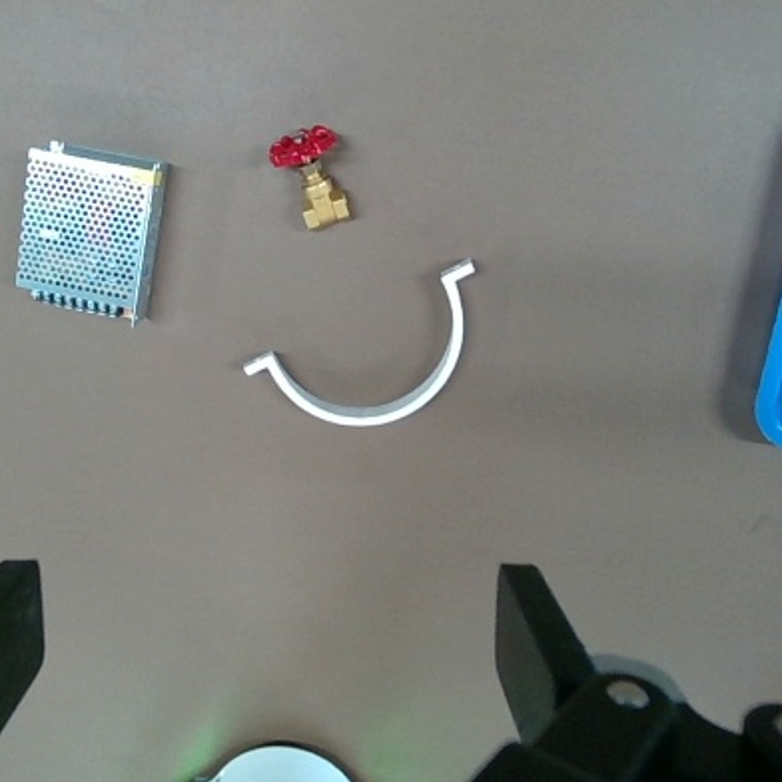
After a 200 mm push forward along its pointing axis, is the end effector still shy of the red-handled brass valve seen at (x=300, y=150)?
Yes

